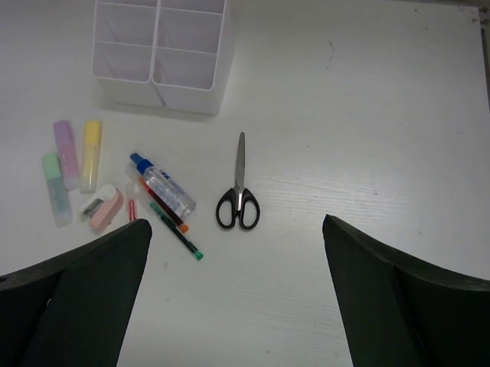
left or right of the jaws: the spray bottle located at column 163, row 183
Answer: Left.
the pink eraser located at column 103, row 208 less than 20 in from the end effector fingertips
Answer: Yes.
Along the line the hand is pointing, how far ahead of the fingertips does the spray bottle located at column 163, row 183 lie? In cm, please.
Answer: 20.5 cm.
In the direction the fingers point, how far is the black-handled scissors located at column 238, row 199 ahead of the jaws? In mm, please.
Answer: 191 mm.
